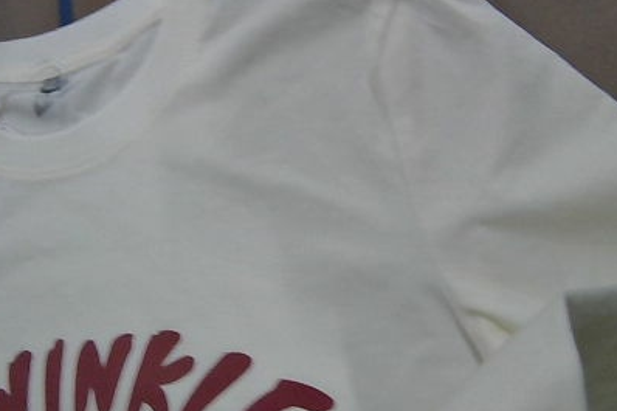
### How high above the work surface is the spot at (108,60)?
It's 0 millimeters up.

